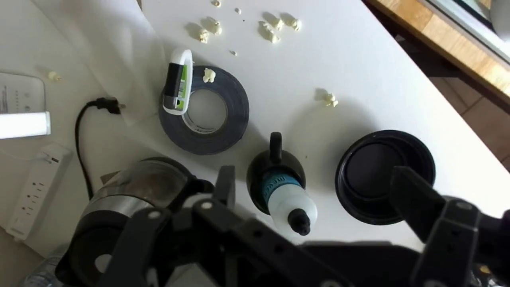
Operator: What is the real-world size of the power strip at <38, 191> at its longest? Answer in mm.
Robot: about 209 mm
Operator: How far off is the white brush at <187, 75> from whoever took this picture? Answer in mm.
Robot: about 450 mm
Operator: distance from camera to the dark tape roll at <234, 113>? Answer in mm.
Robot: about 500 mm
